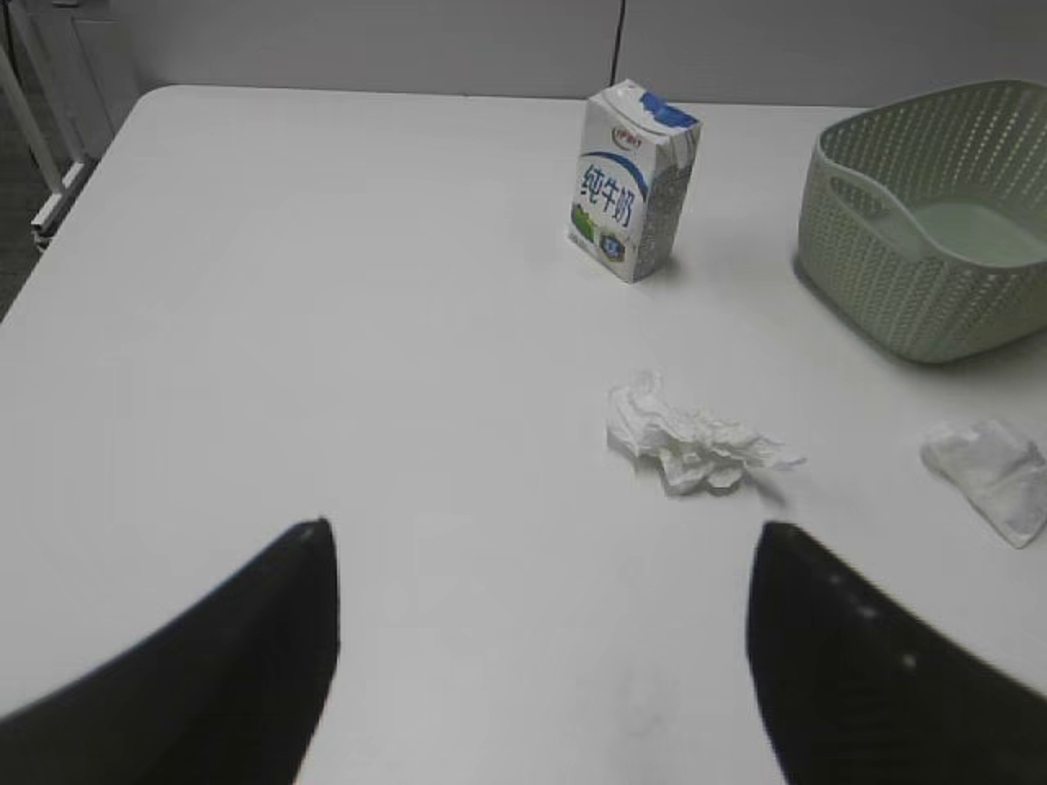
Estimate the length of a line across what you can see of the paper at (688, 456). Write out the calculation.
Real span ≈ 4.4 cm
Opposite edges: (669, 491), (712, 416)
Span in pixels = √((712 − 669)² + (491 − 416)²) = 86 px
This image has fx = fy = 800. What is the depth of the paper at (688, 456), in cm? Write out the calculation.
Distance from the camera = focal length × real span / span in pixels = 800 × 4.4 / 86 = 40.9 cm
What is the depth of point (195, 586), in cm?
35.5
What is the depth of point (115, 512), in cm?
37.9
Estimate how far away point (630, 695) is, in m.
0.330
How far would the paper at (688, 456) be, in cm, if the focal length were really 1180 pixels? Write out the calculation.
Distance from the camera = focal length × real span / span in pixels = 1180 × 4.4 / 86 = 60.4 cm
